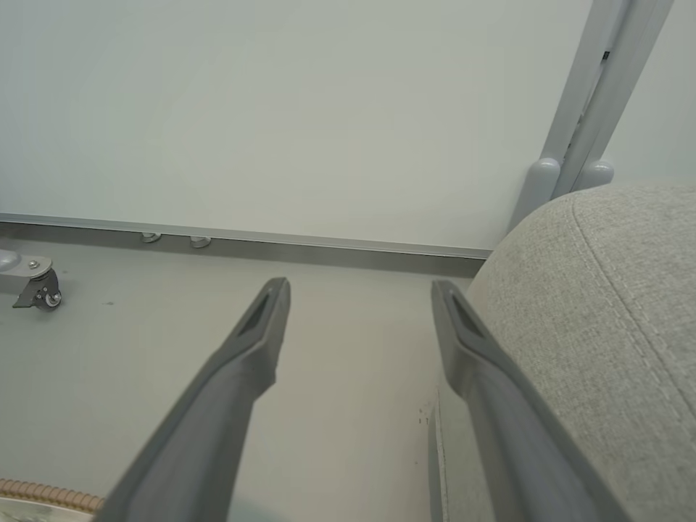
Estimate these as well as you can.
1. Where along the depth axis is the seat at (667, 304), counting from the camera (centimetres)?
14.3 centimetres.
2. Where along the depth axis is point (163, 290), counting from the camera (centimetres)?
65.0 centimetres.
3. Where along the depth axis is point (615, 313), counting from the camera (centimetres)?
15.4 centimetres.
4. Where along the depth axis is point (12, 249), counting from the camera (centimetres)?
74.8 centimetres.
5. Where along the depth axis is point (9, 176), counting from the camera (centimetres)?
63.3 centimetres.
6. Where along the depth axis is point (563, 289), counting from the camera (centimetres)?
18.4 centimetres.
